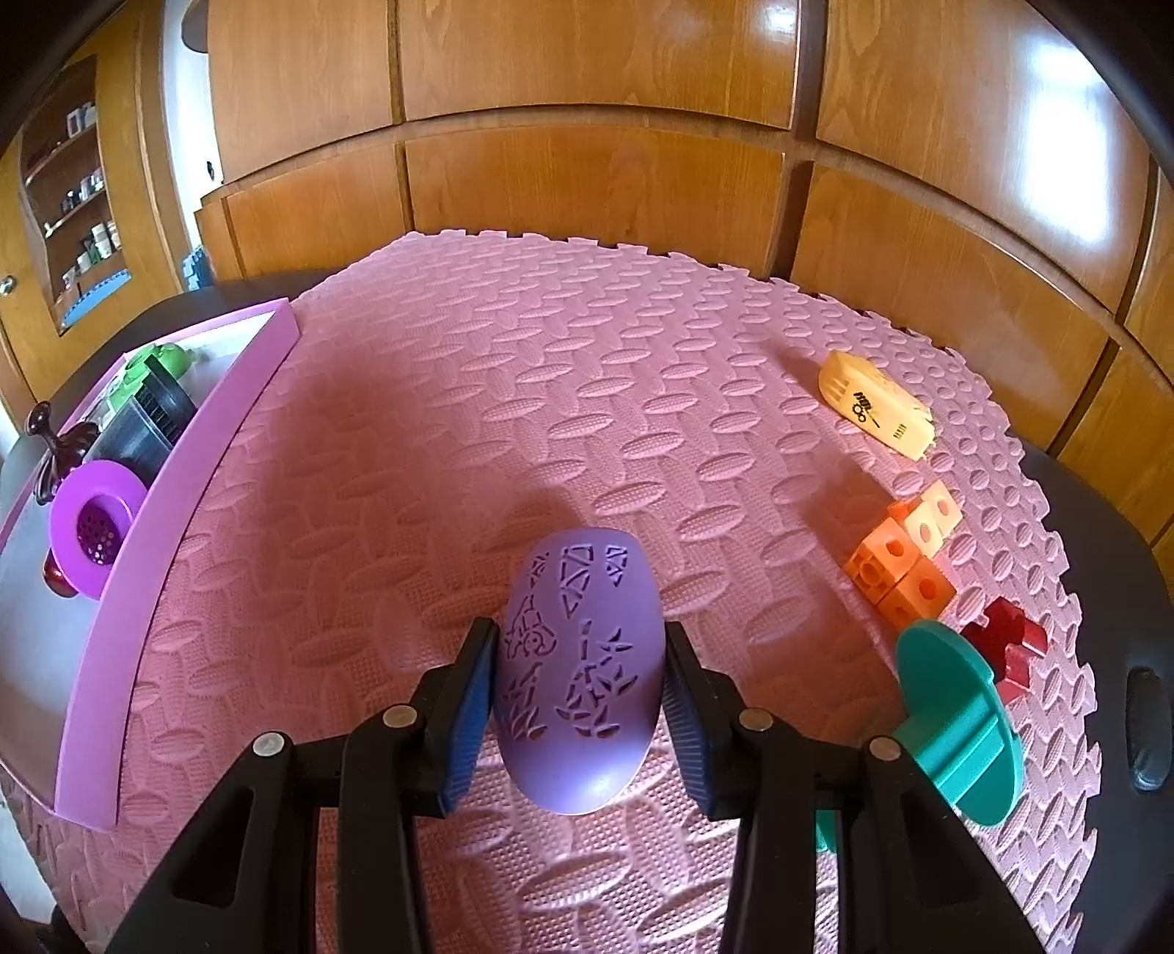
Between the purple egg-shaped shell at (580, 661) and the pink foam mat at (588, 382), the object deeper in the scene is the pink foam mat.
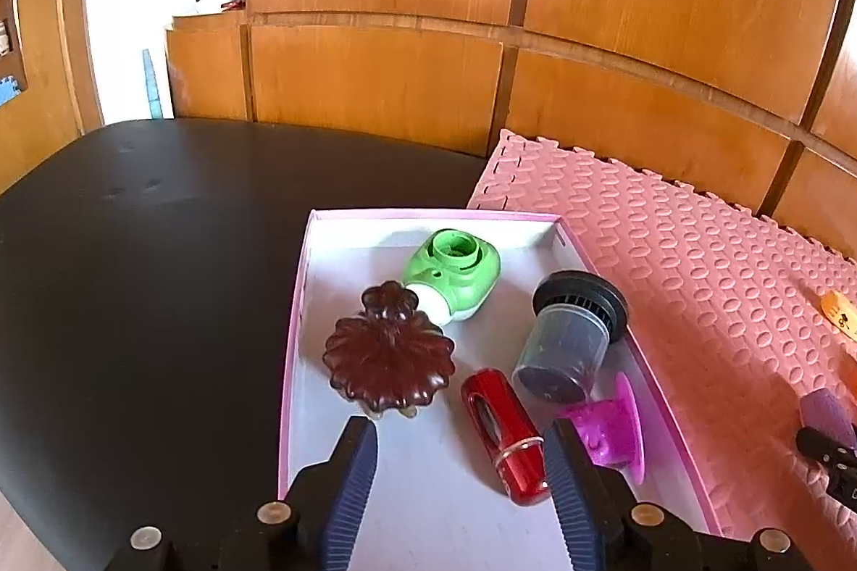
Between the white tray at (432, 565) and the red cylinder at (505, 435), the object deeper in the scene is the red cylinder.
